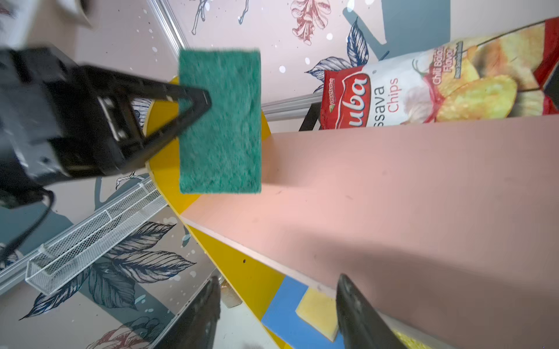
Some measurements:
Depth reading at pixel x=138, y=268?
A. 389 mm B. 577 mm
B
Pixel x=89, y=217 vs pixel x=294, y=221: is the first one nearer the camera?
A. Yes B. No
B
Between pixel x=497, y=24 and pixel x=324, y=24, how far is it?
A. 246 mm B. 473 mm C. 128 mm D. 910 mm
A
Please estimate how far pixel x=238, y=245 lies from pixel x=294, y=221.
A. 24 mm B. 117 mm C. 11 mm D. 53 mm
D
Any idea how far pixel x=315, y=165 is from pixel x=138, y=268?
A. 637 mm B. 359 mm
A
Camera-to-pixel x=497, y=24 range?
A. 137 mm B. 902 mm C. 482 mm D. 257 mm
D
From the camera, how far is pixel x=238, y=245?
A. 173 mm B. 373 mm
A
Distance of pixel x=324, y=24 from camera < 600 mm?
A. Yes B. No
A
